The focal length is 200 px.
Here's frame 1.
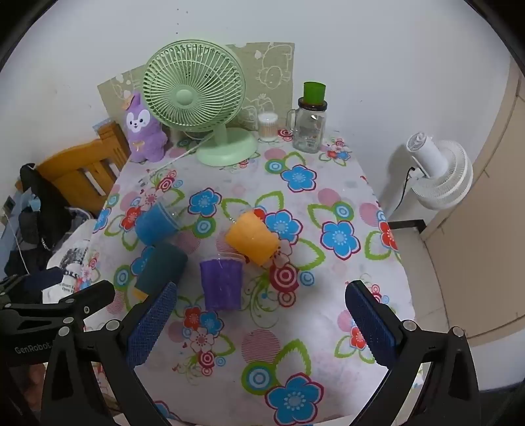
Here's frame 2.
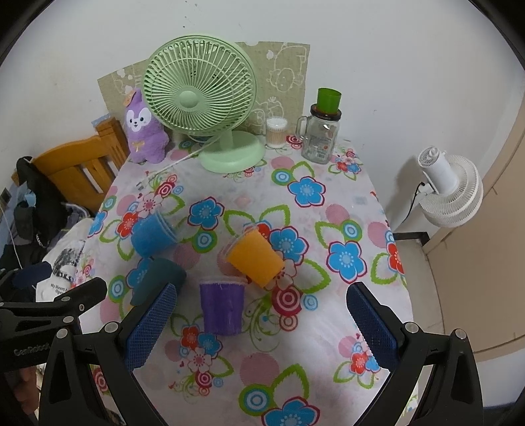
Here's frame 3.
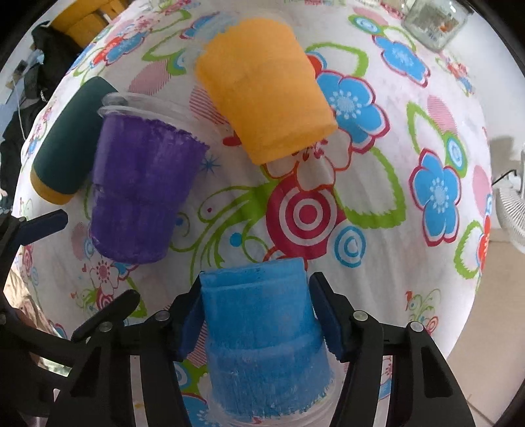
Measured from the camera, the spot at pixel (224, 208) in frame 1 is 41.7 cm away.
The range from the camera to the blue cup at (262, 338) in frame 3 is 7.2 cm.
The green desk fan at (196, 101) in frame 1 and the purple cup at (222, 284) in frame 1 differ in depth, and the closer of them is the purple cup.
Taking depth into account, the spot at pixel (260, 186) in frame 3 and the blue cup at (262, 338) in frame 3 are 9.2 cm apart.
